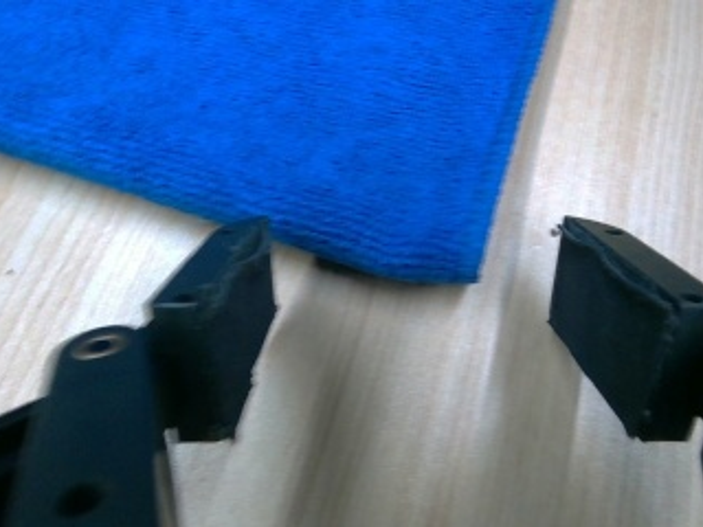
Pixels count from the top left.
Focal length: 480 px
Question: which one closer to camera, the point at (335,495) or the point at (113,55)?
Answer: The point at (335,495).

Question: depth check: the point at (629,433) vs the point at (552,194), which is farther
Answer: The point at (552,194).

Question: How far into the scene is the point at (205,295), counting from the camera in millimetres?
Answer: 72 millimetres.

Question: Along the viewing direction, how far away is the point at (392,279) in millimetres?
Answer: 114 millimetres.

